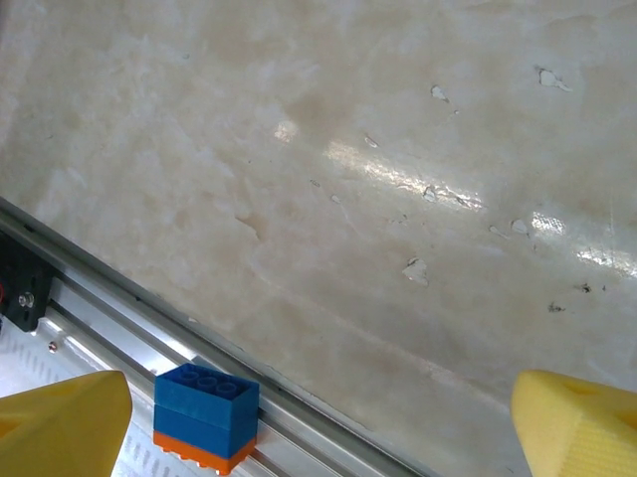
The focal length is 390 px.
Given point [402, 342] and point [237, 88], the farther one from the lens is point [237, 88].
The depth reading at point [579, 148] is 18.2 cm.
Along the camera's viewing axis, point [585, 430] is 7.0 cm out.
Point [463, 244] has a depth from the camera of 20.6 cm.
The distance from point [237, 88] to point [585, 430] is 25.4 cm.
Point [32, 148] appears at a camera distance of 35.3 cm.
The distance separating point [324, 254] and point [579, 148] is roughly 14.2 cm.
